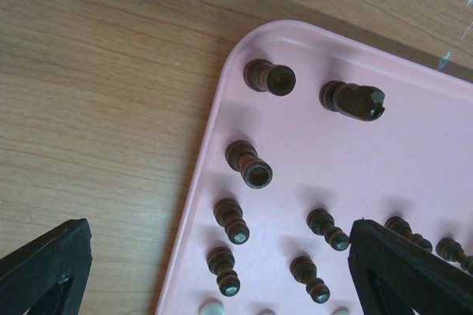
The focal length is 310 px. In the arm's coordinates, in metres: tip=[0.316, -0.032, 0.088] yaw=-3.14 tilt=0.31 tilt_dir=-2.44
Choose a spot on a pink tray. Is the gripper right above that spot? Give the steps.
Pink tray: at (404, 163)
Going straight down, the gripper lands at: (190, 167)
Error right in the image ≈ 0.139 m
Error up in the image ≈ -0.012 m
Image right, in the arm's axes = (cos(yaw), sin(yaw)) = (cos(-3.14), sin(-3.14)) = (-1.000, -0.002)
Image up, in the arm's axes = (-sin(yaw), cos(yaw)) = (0.002, -1.000)
Move = error right × image right + error up × image up = 0.139 × (-1.000, -0.002) + (-0.012) × (0.002, -1.000) = (-0.139, 0.012) m
Goal = tip + move = (0.316, -0.032) + (-0.139, 0.012) = (0.177, -0.020) m
Distance to move = √((-0.139)² + 0.012²) = 0.140 m
Lined up (within 0.02 m)? 0.140 ≥ 0.02, so no
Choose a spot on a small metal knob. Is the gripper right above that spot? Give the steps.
Small metal knob: at (264, 76)
Going straight down, the gripper lands at: (190, 167)
Error right in the image ≈ 0.031 m
Error up in the image ≈ 0.046 m
Image right, in the arm's axes = (cos(yaw), sin(yaw)) = (cos(-3.14), sin(-3.14)) = (-1.000, -0.002)
Image up, in the arm's axes = (-sin(yaw), cos(yaw)) = (0.002, -1.000)
Move = error right × image right + error up × image up = 0.031 × (-1.000, -0.002) + 0.046 × (0.002, -1.000) = (-0.031, -0.046) m
Goal = tip + move = (0.316, -0.032) + (-0.031, -0.046) = (0.285, -0.078) m
Distance to move = √((-0.031)² + (-0.046)²) = 0.055 m
Lined up (within 0.02 m)? 0.055 ≥ 0.02, so no
